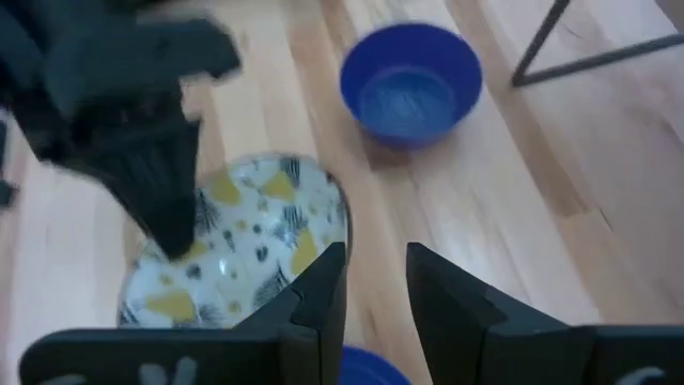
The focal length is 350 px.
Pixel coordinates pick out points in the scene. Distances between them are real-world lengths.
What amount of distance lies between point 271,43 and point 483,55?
0.720 ft

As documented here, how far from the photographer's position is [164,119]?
178 mm

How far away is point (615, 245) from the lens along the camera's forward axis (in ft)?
0.872

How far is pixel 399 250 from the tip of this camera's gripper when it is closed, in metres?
0.179

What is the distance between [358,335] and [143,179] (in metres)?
0.179

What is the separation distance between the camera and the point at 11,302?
0.300m

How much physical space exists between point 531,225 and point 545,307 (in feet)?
0.209

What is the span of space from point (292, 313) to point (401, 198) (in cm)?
24.3

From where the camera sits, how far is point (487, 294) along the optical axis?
0.070m

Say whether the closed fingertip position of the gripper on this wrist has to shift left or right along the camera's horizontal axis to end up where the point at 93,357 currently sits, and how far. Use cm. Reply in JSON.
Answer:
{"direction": "left", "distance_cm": 3.7}

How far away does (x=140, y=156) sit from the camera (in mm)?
175

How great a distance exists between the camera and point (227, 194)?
20.4 cm

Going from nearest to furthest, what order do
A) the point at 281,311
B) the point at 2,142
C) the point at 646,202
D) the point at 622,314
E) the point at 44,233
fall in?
the point at 281,311, the point at 622,314, the point at 646,202, the point at 44,233, the point at 2,142

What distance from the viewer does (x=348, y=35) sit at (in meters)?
0.366

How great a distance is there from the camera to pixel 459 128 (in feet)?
1.034

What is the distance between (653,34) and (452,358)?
417mm

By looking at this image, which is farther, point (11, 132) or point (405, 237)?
point (11, 132)

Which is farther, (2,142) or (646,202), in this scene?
(2,142)

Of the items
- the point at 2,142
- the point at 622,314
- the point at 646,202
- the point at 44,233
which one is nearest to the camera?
the point at 622,314

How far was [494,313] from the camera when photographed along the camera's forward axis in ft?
0.206

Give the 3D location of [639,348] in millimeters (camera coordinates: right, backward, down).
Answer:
(31, -36, 16)

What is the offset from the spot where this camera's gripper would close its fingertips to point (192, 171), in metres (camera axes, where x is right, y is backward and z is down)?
(-0.094, -0.083, -0.031)

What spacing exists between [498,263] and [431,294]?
215 millimetres

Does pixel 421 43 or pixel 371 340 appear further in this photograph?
pixel 421 43

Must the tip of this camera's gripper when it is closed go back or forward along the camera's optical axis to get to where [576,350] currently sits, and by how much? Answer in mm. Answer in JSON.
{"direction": "back", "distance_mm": 70}

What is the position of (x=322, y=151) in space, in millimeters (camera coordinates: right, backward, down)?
(-20, -322, -39)

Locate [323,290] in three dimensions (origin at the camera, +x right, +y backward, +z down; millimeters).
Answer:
(-4, -73, 20)
